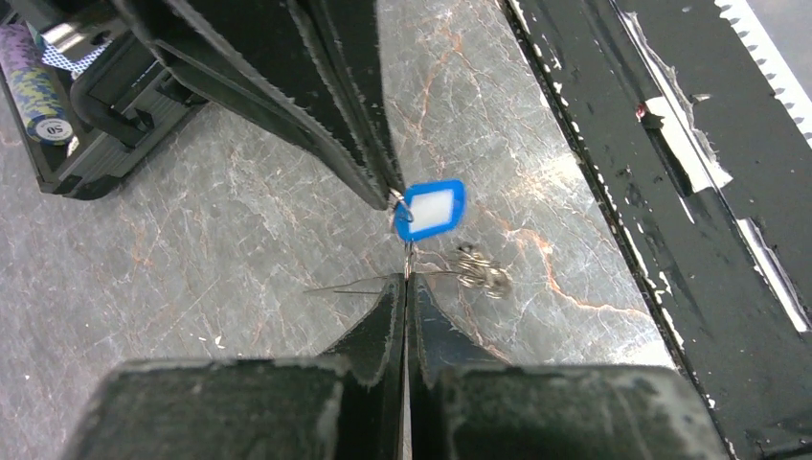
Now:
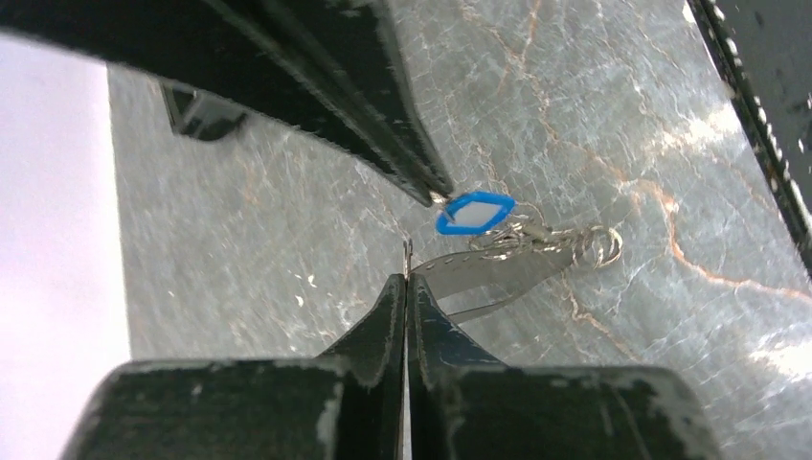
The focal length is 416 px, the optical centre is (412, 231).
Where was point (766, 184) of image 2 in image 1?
[609, 229]
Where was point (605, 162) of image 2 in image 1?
[494, 215]
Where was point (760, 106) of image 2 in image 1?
[598, 172]
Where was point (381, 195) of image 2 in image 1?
[292, 250]
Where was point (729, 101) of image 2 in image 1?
[578, 166]
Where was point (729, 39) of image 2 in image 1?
[573, 122]
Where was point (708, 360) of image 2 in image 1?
hidden
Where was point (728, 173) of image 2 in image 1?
[583, 222]
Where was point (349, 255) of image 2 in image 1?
[260, 311]
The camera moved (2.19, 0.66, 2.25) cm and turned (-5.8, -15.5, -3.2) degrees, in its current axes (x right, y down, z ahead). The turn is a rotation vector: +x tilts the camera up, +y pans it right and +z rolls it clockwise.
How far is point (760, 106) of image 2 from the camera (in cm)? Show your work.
In image 1: (598, 172)
Lens distortion: small
With the camera's turn undone = (598, 172) rotated by (5.8, 15.5, 3.2) degrees = (768, 129)
Disparity in y = 129 - 106 = 23 px
Pixels from centre = 129 - 231 = -102 px
Depth = (focal length · move down - pixels from centre · move ahead) / disparity = (416 · 0.66 - (-102) · 2.25) / 23 = (274.56 - (-229.5)) / 23 = 504.06 / 23 = 21.9 cm
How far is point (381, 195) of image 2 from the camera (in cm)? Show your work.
In image 1: (292, 250)
Lens distortion: small
With the camera's turn undone = (292, 250) rotated by (5.8, 15.5, 3.2) degrees = (408, 204)
Disparity in x = 408 - 381 = 27 px
Pixels from centre = 408 - 412 = -4 px
Depth = (focal length · move right - pixels from centre · move ahead) / disparity = (416 · 2.19 - (-4) · 2.25) / 27 = (911.04 - (-9)) / 27 = 920.04 / 27 = 34.1 cm
